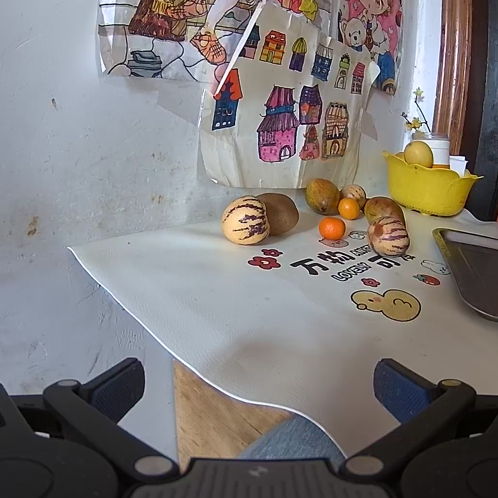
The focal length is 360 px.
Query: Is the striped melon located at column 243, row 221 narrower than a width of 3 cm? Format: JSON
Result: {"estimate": false}
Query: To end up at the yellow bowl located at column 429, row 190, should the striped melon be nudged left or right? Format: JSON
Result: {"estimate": "right"}
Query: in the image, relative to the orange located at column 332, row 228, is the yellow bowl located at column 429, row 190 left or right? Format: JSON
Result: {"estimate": "right"}
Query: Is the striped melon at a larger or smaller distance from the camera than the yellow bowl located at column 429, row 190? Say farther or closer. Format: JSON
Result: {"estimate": "closer"}
